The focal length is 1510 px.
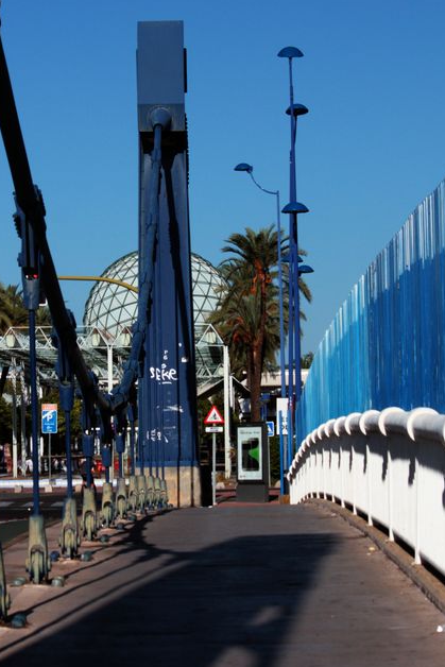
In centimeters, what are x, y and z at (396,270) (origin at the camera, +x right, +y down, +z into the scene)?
(158, -57, 1368)

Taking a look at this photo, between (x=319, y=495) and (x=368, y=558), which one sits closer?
(x=368, y=558)

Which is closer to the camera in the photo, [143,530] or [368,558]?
[368,558]

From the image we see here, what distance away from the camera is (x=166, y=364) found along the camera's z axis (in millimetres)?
38752

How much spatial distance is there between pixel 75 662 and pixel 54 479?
170ft

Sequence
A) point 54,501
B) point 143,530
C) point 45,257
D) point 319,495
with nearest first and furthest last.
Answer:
point 45,257, point 143,530, point 319,495, point 54,501

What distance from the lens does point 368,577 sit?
12.0m

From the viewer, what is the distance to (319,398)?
26.4m

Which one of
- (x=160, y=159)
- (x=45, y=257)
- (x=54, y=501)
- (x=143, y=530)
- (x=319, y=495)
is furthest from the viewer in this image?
(x=54, y=501)

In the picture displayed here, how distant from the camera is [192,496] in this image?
38.0 m

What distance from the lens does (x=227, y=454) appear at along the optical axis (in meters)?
71.5

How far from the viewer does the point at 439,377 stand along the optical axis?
11.3 metres

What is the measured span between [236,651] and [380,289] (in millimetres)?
7223

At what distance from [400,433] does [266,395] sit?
41379 mm

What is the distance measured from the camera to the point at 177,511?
87.6 ft

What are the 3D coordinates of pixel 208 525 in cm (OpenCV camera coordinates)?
(-19, 268, 2109)

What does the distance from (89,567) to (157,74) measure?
25.9 metres

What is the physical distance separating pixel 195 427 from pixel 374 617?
2938cm

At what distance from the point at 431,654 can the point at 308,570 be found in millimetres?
4783

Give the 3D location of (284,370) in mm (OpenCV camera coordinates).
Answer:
(2053, 1221, 50241)

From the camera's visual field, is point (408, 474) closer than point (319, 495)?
Yes

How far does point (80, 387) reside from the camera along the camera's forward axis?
17.3m

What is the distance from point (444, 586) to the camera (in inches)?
396
